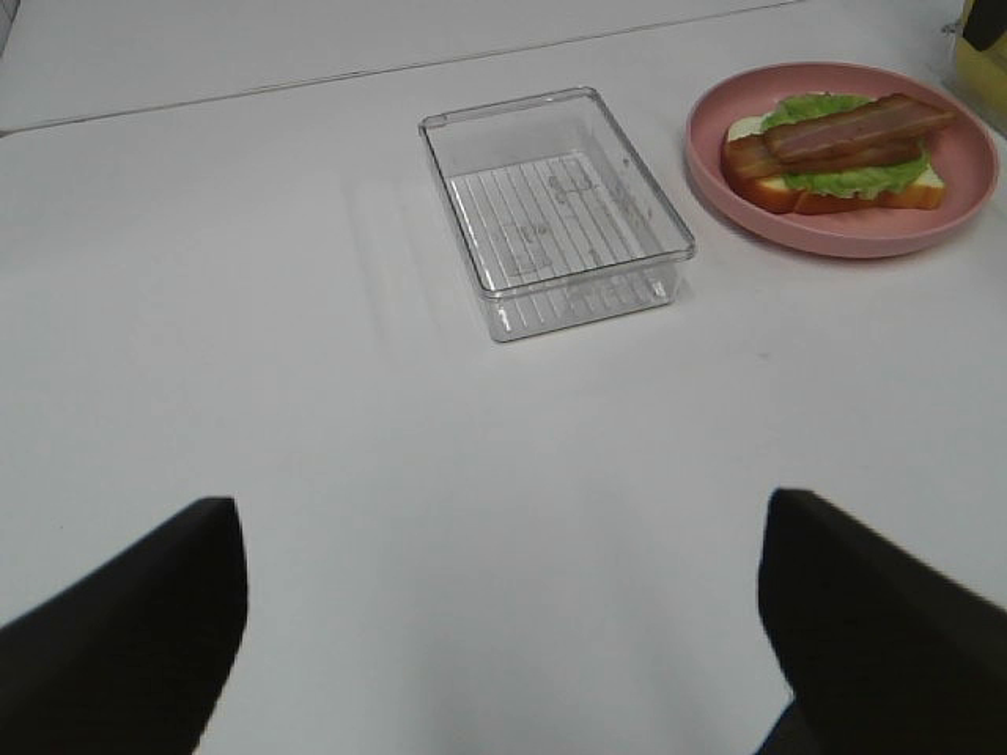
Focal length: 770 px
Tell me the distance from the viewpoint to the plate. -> 557 mm.
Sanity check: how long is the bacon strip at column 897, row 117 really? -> It's about 122 mm long.
